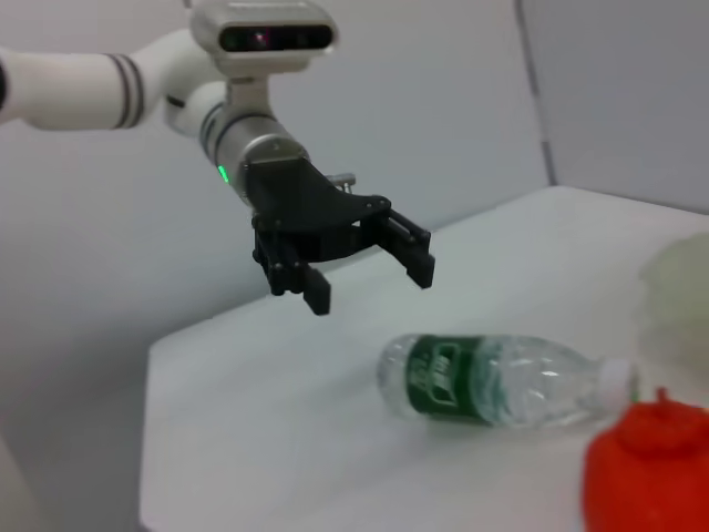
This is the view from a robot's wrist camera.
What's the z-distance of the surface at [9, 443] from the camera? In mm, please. ~865 millimetres
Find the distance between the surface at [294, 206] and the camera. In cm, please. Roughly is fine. ~41 centimetres
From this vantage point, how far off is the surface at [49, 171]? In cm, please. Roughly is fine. ~79 centimetres
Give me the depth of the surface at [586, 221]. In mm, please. ~804 millimetres
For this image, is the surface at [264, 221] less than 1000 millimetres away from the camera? yes
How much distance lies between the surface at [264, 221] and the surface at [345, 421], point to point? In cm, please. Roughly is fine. ~21 centimetres
